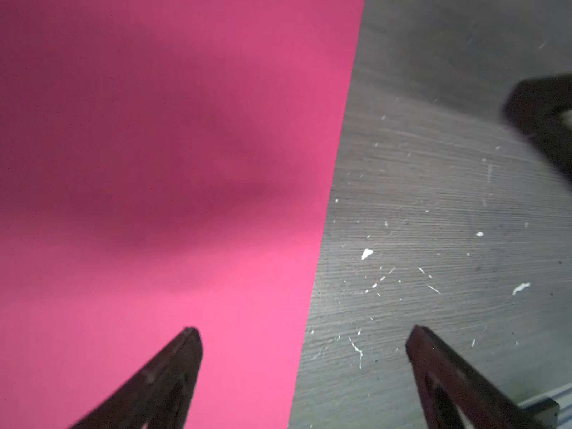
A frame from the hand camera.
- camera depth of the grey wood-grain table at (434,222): 21 cm
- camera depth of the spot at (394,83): 17 cm
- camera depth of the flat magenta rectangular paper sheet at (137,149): 13 cm
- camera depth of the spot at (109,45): 12 cm
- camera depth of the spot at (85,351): 13 cm
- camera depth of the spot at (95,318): 13 cm
